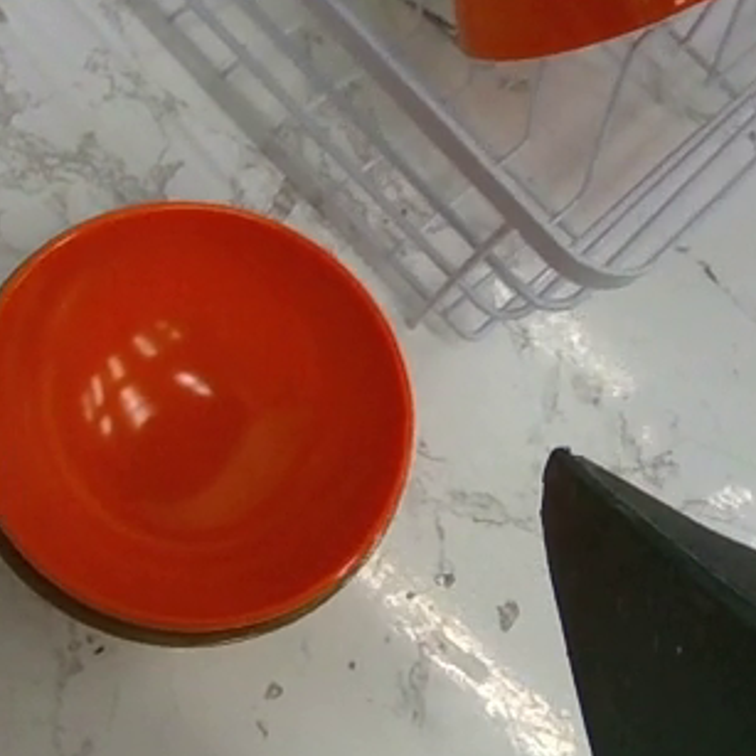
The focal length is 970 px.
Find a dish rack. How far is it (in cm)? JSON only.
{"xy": [501, 190], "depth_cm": 24.9}
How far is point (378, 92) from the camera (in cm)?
39.1
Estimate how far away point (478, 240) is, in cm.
37.8
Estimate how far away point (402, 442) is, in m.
0.25
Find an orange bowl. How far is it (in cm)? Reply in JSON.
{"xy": [185, 392], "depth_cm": 27.6}
